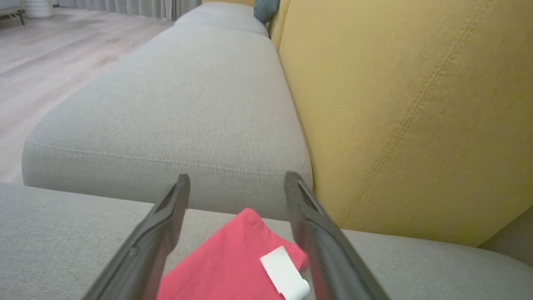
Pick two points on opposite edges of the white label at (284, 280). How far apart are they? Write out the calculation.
True size ≈ 2.6 cm
Edges: (274, 285), (300, 273)
Size in the image = √((300 - 274)² + (285 - 273)²) = 29 px
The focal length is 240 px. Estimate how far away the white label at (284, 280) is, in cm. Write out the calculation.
Depth = focal length × true size / size in the image = 240 × 2.6 / 29 = 21.5 cm
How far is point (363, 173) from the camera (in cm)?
35.7
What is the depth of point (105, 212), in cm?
27.2
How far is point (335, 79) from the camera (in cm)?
46.1
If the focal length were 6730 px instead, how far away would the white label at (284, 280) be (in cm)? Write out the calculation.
Depth = focal length × true size / size in the image = 6730 × 2.6 / 29 = 603.4 cm
